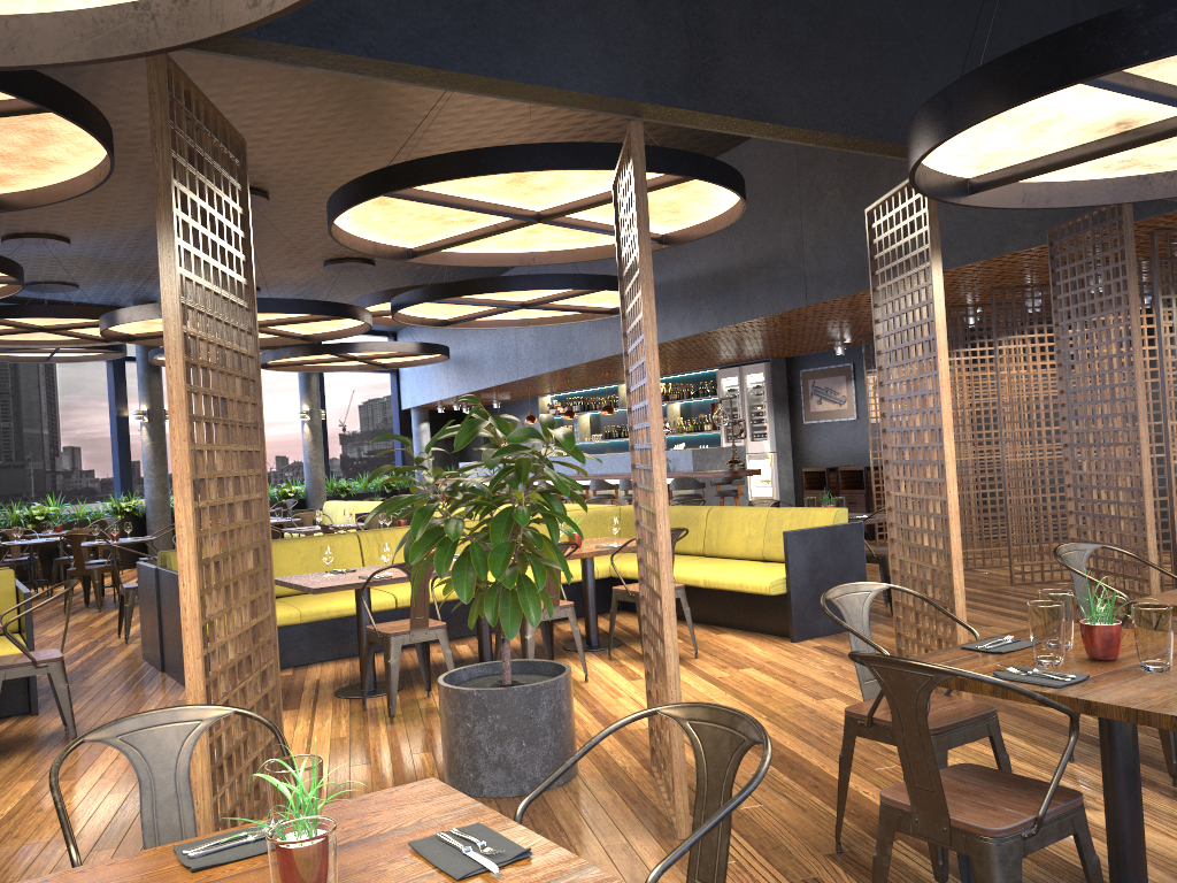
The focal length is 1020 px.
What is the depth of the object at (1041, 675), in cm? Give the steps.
Endpoints: (995, 670), (1081, 681)
Physical span ~ 24.2 cm
Span in the image = sqrt((1081 - 995)**2 + (681 - 670)**2) = 87 px
Distance from the camera = focal length * physical span / span in the image = 1020 * 24.2 / 87 = 283.7 cm
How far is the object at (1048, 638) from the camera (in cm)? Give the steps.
Endpoints: (1046, 600), (1046, 667)
Physical span ~ 19.6 cm
Span in the image = 667 - 600 = 67 px
Distance from the camera = focal length * physical span / span in the image = 1020 * 19.6 / 67 = 298.4 cm
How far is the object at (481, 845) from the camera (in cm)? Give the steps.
Endpoints: (409, 842), (530, 855)
Physical span ~ 21.9 cm
Span in the image = sqrt((530 - 409)**2 + (855 - 842)**2) = 122 px
Distance from the camera = focal length * physical span / span in the image = 1020 * 21.9 / 122 = 183.1 cm
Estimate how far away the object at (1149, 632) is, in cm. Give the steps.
Endpoints: (1152, 600), (1153, 672)
Physical span ~ 19.8 cm
Span in the image = sqrt((1153 - 1152)**2 + (672 - 600)**2) = 72 px
Distance from the camera = focal length * physical span / span in the image = 1020 * 19.8 / 72 = 280.5 cm
